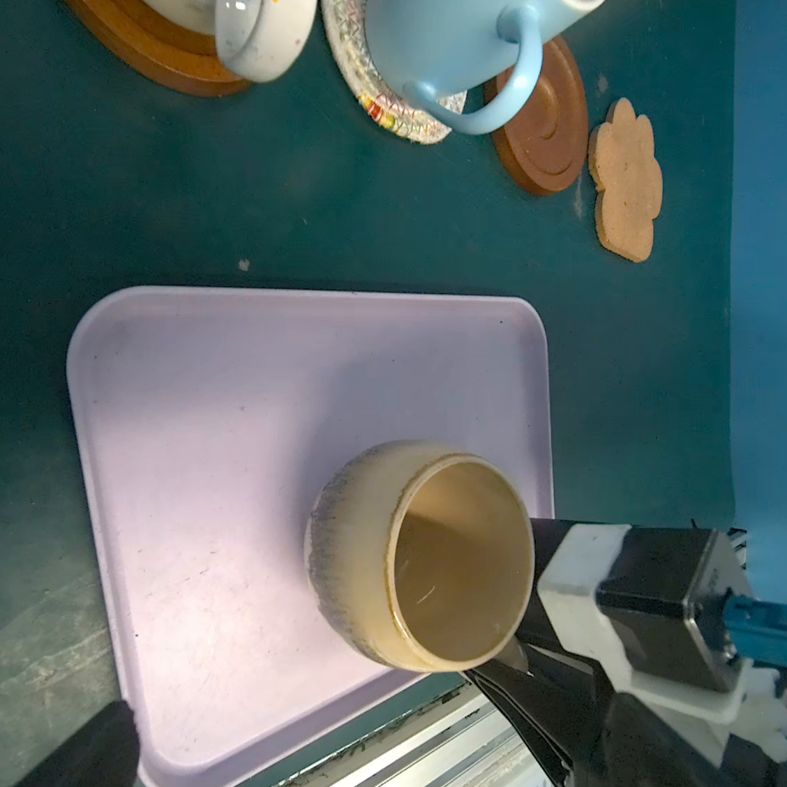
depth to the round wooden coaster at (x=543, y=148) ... 0.342 m.
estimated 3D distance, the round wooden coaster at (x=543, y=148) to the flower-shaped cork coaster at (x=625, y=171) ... 0.121 m.
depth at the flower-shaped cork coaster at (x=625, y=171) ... 0.411 m.
